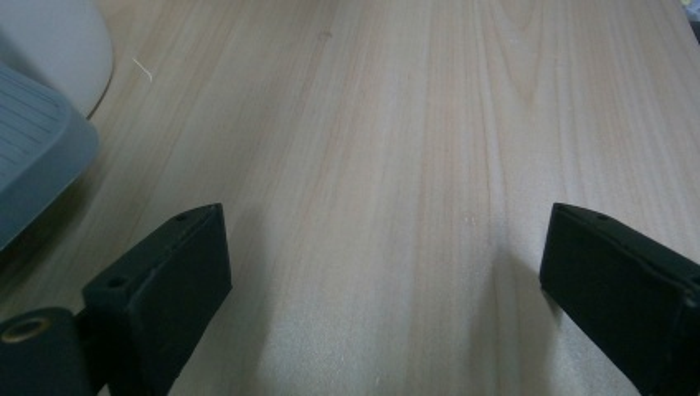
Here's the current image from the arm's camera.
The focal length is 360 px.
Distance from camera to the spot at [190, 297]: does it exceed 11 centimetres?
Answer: no
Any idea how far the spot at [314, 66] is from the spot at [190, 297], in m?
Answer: 0.100 metres
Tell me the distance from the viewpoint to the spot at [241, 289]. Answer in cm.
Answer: 9.9 centimetres
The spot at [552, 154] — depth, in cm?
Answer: 12.1 centimetres
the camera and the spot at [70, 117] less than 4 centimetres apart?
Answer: no
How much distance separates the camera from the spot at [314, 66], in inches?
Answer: 5.5 inches
